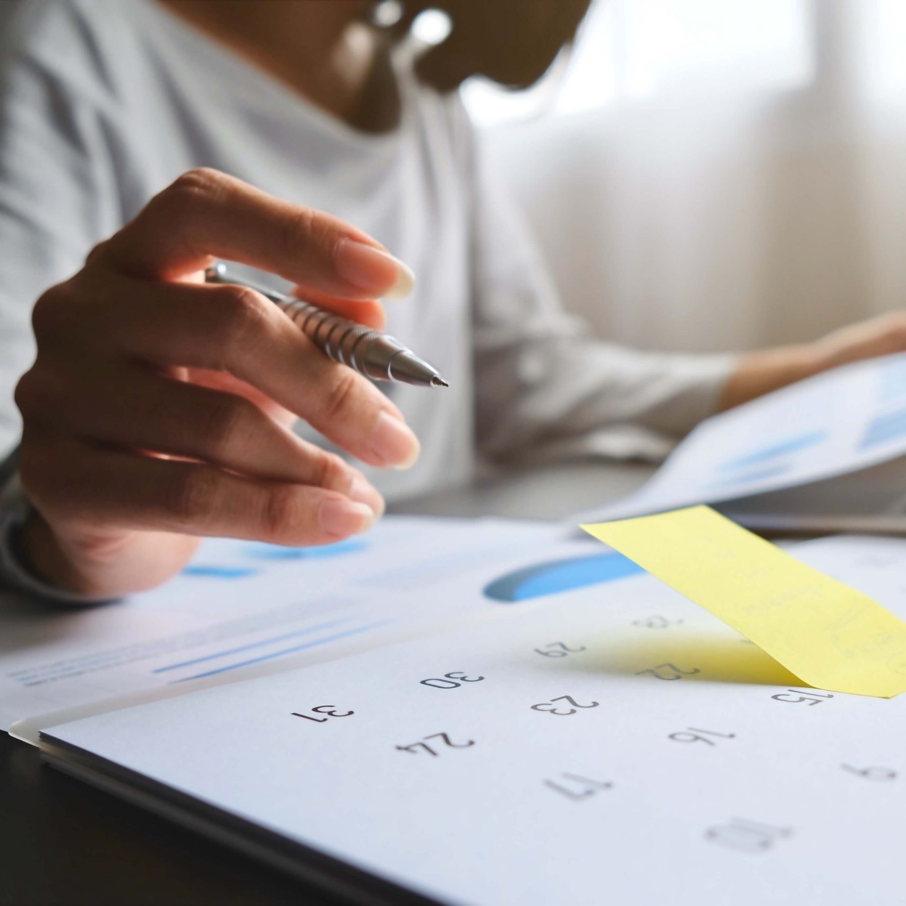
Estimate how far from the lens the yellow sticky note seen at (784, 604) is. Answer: 9.6 in
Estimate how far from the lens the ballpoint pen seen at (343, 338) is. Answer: 10.8 in
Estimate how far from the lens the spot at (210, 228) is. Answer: 10.9 in
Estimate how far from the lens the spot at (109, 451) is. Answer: 11.4 in
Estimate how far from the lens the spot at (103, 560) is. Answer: 12.2 in
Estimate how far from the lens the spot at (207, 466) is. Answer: 11.1 in
